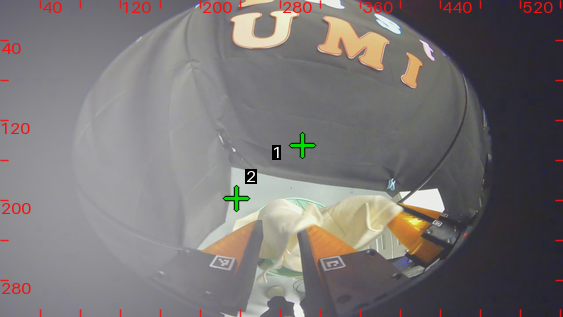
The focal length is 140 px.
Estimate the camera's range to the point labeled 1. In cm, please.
97.7 cm
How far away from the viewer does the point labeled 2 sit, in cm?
110.0 cm
